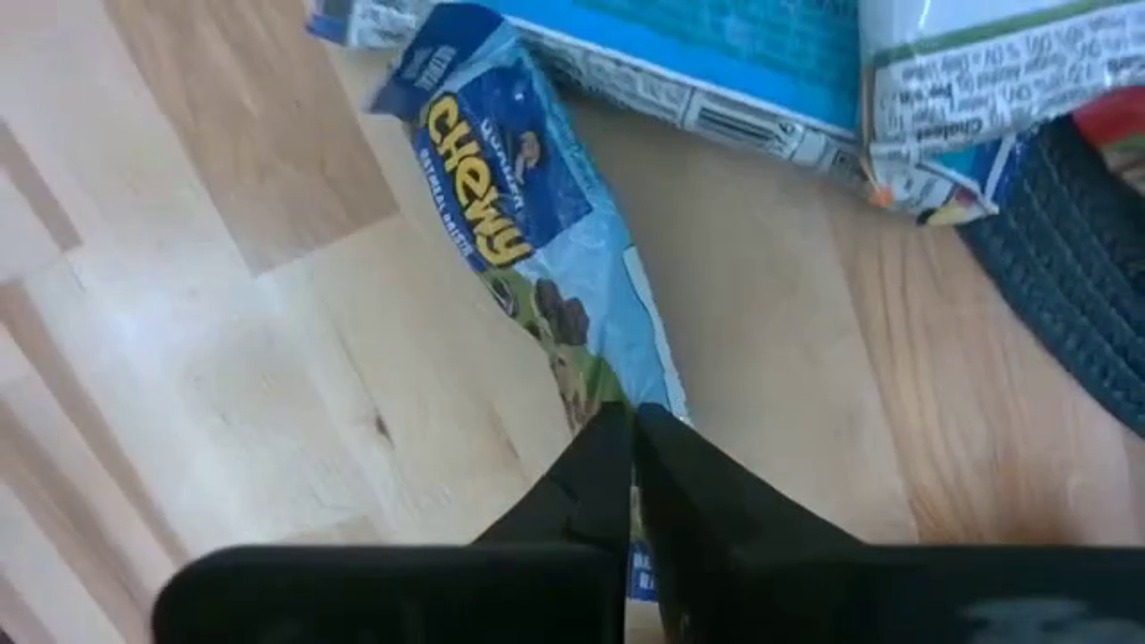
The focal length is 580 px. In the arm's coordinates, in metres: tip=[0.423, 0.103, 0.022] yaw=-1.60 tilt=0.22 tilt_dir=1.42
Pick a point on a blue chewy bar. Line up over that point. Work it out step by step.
Blue chewy bar: pixel (519, 233)
Spot straight below the gripper: (646, 364)
Gap right in the picture: about -0.020 m
Gap up in the picture: about 0.035 m
Picture right, in the arm's axes = (cos(yaw), sin(yaw)) = (cos(-1.60), sin(-1.60)) = (-0.029, -1.000)
Picture up, in the arm's axes = (-sin(yaw), cos(yaw)) = (1.000, -0.029)
Move = gap right * picture right + gap up * picture up = -0.020 * (-0.029, -1.000) + 0.035 * (1.000, -0.029) = (0.036, 0.019) m
Goal = tip + move = (0.423, 0.103) + (0.036, 0.019) = (0.459, 0.122) m
Length of the move = sqrt(0.036^2 + 0.019^2) = 0.041 m
Already lined up (within 0.02 m)? 0.041 >= 0.02, so no
